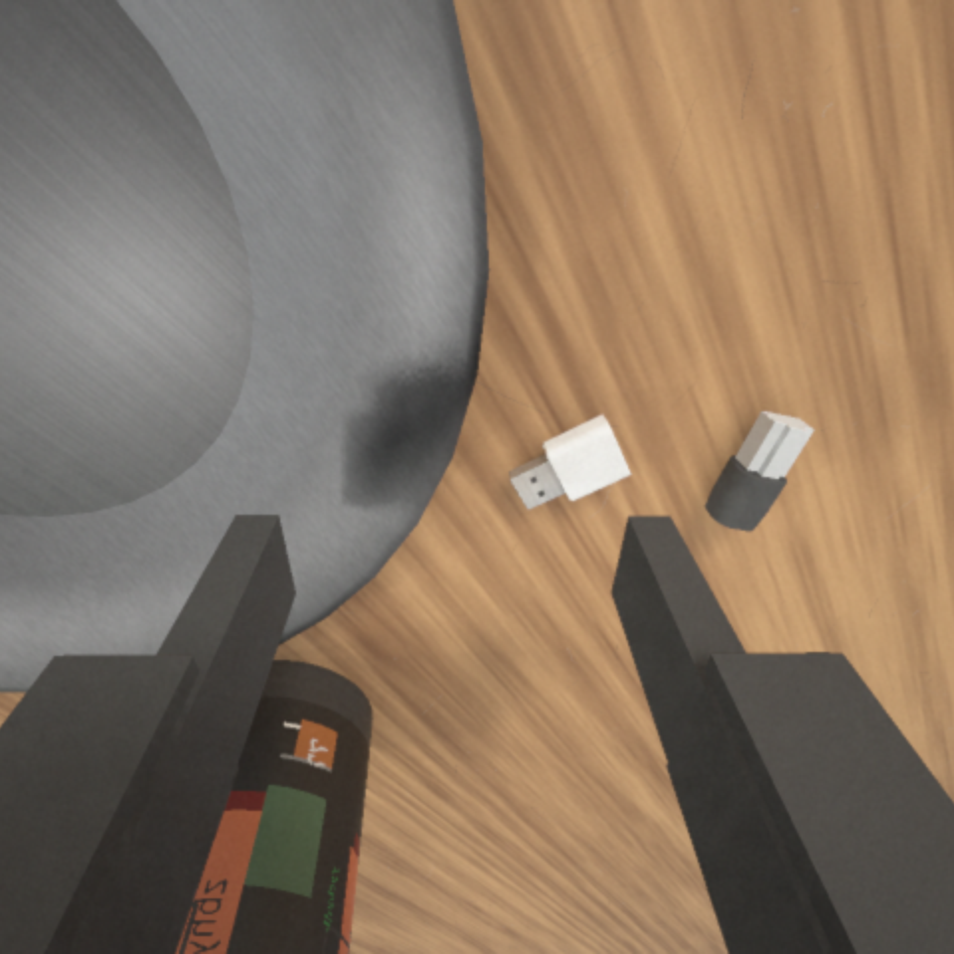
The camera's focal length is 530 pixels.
What is the distance that the fingertips are from pixel (581, 835)?
A) 12.3 cm
B) 23.9 cm
Answer:
B
how far ahead along the gripper direction is the plug at (758, 472)
A) 2.6 cm
B) 3.7 cm
Answer:
B
What's the along-axis gap between the gripper tips and pixel (646, 865)?
A) 2.6 cm
B) 4.5 cm
Answer:
B
Operator question: is the plate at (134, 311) on the right of the gripper?
A) No
B) Yes
Answer:
A
If we only count the gripper's forward direction, how far is pixel (909, 563) from the fingertips?
A) 2.7 cm
B) 4.9 cm
Answer:
B
Test item: indicate whether the plug at (571, 466) is located left or right of the gripper.
A) right
B) left
Answer:
A
Gripper needs to go left or right to reach the plug at (758, 472)?
A) right
B) left
Answer:
A
Left or right: where is pixel (909, 563) relative to the jaws?
A) left
B) right
Answer:
B
